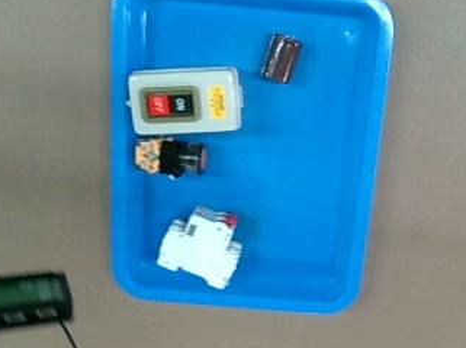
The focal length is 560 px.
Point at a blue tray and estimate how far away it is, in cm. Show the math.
Location: (293, 171)
Edges: (112, 131), (377, 155)
Apparent size = √((377 − 112)² + (155 − 131)²) = 266 px
Real size ≈ 26.3 cm
Distance = focal length × real size ÷ apparent size = 560 × 26.3 ÷ 266 = 55.4 cm
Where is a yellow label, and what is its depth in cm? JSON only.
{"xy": [217, 92], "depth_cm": 51.8}
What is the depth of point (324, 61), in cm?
55.6
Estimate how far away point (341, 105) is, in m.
0.569
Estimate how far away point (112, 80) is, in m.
0.542
